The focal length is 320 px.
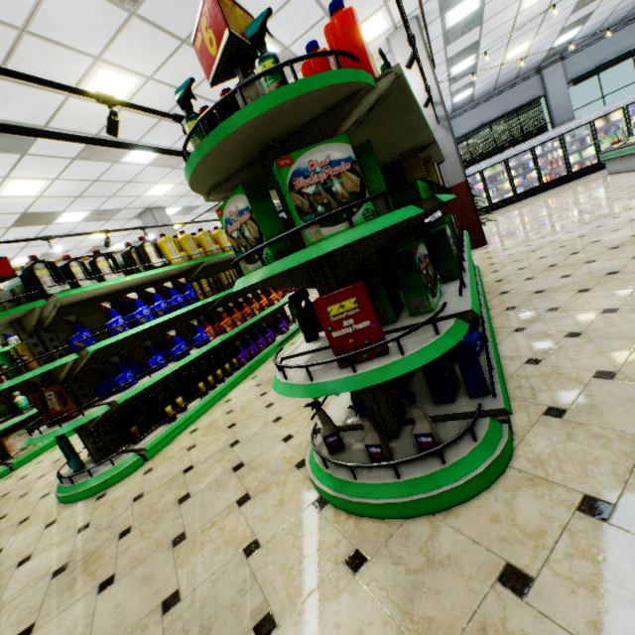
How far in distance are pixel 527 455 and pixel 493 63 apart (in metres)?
14.3

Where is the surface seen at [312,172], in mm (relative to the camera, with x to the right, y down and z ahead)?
(-23, -622, 1358)

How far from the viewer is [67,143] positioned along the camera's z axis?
5965mm

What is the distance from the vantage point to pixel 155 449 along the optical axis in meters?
3.47

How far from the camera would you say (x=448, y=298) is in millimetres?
1959

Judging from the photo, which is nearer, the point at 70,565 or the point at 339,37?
the point at 339,37

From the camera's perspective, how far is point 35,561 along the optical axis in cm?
244

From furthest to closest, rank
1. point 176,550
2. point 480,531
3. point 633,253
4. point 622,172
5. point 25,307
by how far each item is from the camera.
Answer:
point 622,172, point 633,253, point 25,307, point 176,550, point 480,531

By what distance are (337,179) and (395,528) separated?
5.30 feet

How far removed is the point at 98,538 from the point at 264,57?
3.27 metres

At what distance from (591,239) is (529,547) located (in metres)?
4.99

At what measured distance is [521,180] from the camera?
1430 centimetres

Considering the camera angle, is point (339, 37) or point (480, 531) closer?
point (480, 531)

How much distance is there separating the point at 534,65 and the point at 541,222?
429 inches

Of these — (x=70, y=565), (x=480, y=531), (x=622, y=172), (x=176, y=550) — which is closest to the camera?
(x=480, y=531)

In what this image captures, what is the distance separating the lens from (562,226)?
609cm

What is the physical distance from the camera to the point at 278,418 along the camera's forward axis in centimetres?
311

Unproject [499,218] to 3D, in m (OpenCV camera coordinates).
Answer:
(6.49, -3.52, 11.31)

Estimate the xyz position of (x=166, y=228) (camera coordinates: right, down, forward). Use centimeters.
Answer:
(-544, -319, 1141)

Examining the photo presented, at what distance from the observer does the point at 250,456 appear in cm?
262

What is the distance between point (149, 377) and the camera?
12.4 ft

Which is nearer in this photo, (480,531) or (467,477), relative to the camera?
(480,531)

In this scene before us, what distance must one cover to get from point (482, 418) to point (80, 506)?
361cm
